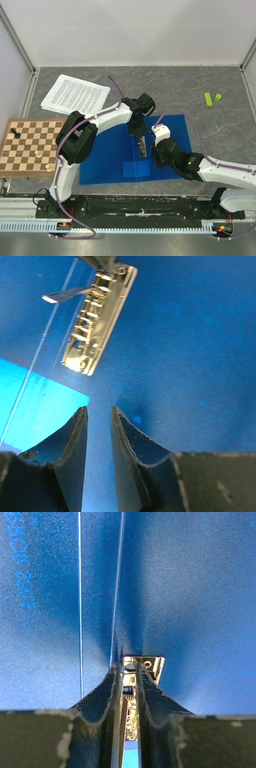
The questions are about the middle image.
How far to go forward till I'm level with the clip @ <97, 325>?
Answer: 83 millimetres
